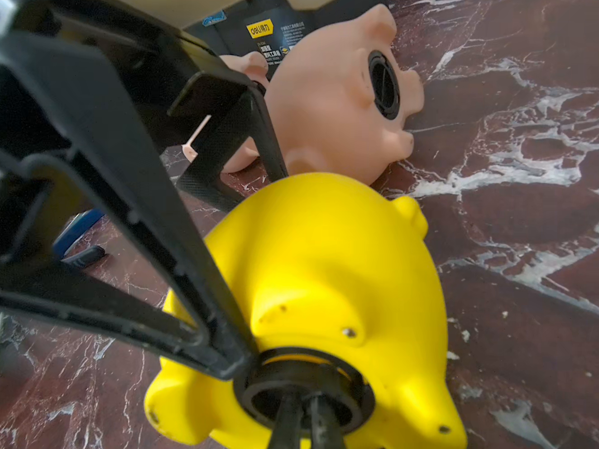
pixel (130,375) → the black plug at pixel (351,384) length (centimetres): 22.8
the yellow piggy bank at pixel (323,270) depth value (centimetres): 7.8
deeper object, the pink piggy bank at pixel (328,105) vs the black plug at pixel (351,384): pink piggy bank
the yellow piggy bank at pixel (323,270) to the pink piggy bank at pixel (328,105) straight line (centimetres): 13.4
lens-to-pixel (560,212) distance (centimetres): 16.9
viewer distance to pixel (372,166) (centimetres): 20.9
